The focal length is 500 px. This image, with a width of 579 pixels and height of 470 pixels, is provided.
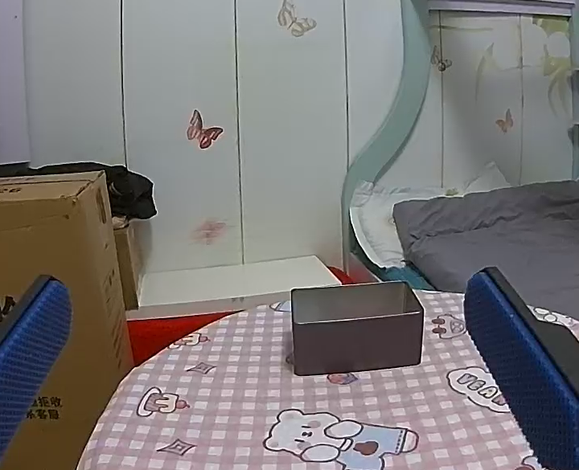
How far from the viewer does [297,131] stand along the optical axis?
5.676 ft

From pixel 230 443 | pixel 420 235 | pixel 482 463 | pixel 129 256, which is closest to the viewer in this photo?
pixel 482 463

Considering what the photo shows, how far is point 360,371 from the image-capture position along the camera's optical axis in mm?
535

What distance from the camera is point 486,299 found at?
0.339 feet

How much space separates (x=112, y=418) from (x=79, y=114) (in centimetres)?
135.4

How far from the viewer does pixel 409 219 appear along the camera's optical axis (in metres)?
1.598

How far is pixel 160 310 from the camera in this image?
146.7 cm

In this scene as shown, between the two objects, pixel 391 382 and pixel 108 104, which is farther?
pixel 108 104

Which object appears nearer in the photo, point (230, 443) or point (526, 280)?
point (230, 443)

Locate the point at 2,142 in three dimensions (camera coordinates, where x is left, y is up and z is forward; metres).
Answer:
(0.951, 0.269, 1.431)

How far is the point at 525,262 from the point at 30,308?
4.484 ft

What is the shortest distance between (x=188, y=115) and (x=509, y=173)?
1323 millimetres

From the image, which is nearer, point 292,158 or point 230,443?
point 230,443

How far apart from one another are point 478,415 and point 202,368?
30.1 cm

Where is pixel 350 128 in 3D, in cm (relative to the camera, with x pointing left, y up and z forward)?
(-22.2, 38.1, 176.8)

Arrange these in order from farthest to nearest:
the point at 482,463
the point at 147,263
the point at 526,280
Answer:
the point at 147,263
the point at 526,280
the point at 482,463

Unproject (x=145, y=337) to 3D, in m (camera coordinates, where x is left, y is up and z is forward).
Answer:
(0.417, -0.317, 1.419)

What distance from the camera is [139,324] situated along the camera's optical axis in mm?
1412

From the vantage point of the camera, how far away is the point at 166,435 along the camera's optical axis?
43.2 centimetres

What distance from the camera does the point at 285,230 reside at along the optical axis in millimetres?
1818

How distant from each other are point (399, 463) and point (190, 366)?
269 mm

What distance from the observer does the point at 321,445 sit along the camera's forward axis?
41.9 cm

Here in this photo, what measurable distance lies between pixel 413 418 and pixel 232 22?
1.482 m
